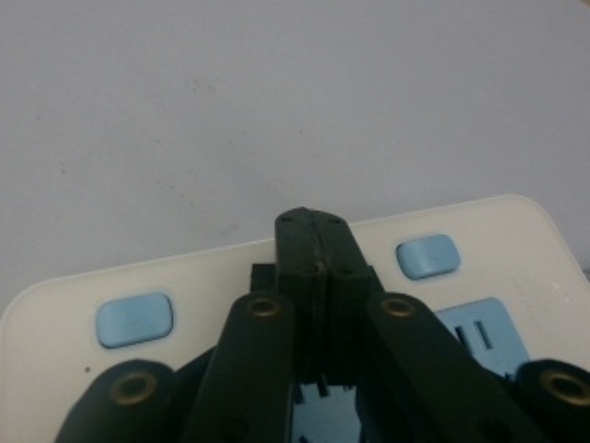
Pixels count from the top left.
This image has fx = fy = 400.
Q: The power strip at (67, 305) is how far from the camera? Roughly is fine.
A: 97 mm
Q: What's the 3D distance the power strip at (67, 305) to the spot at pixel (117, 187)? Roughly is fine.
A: 60 mm
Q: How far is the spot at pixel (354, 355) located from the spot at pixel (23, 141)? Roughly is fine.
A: 146 mm
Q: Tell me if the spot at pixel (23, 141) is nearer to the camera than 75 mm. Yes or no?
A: No
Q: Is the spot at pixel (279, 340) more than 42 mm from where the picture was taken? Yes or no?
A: Yes
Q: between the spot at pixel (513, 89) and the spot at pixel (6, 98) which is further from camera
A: The spot at pixel (513, 89)
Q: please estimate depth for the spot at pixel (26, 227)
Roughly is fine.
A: 132 mm
